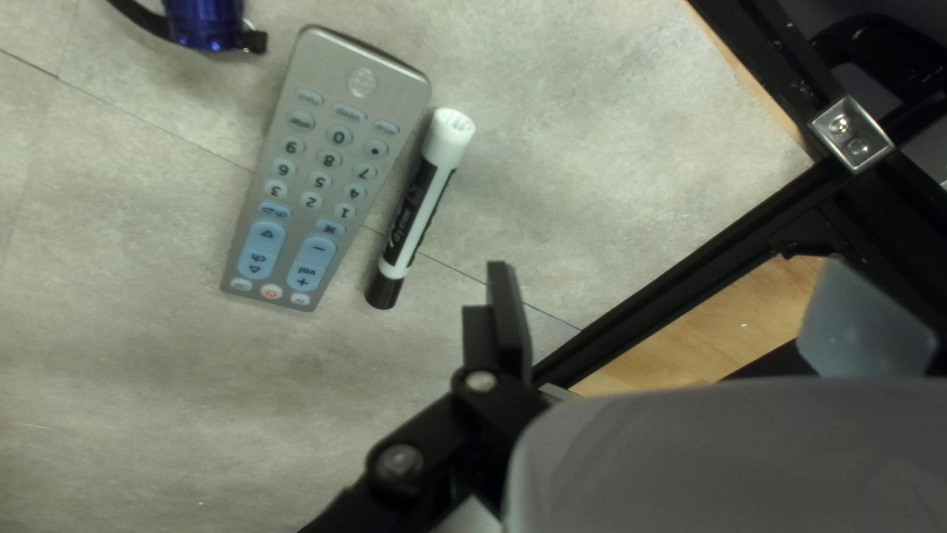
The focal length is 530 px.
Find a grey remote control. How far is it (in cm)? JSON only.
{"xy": [353, 96], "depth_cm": 18.9}
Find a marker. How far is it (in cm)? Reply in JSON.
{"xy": [452, 128], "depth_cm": 21.6}
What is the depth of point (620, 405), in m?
0.080
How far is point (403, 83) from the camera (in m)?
0.187
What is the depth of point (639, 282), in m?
0.322
